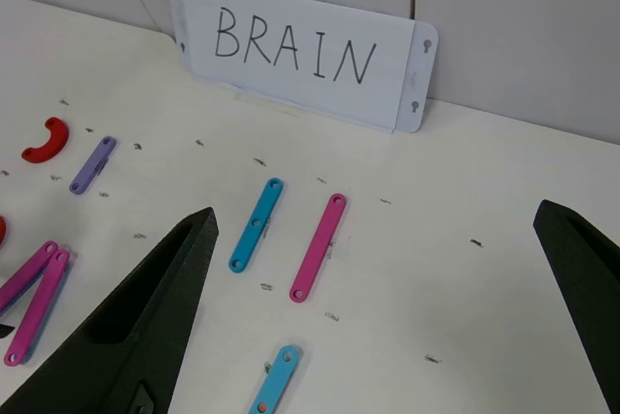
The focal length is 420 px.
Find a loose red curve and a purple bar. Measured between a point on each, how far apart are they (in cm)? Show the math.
Loose red curve: pixel (58, 142), depth ≈ 54.7 cm
Purple bar: pixel (91, 164), depth ≈ 52.5 cm
Gap across the image ≈ 6.7 cm
Depth gap = 54.7 - 52.5 = 2.2 cm
Distance = √(gap across the image² + depth gap²) = √(6.7² + 2.2²) = 7.1 cm
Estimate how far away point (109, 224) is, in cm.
49.2
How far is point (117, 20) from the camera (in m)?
0.64
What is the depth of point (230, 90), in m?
0.56
